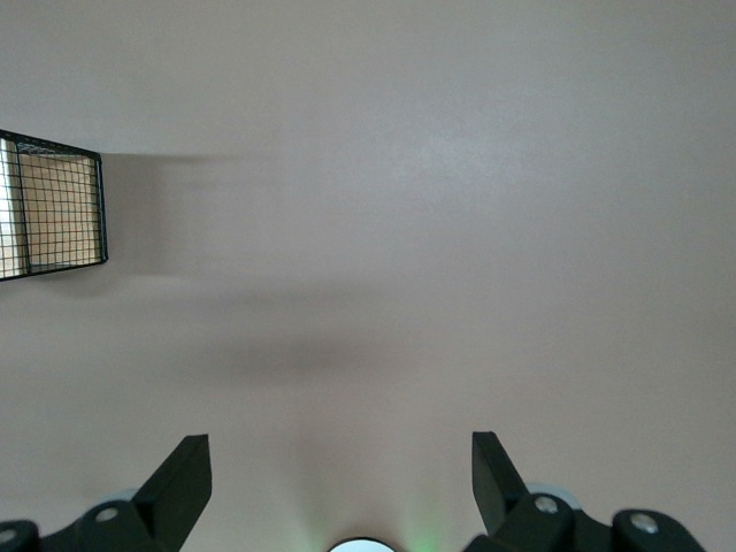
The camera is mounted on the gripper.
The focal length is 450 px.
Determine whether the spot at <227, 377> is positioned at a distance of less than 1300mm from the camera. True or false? True.
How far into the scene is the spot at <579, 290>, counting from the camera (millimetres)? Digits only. 639
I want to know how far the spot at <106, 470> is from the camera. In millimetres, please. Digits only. 708
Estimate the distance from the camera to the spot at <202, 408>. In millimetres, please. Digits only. 686
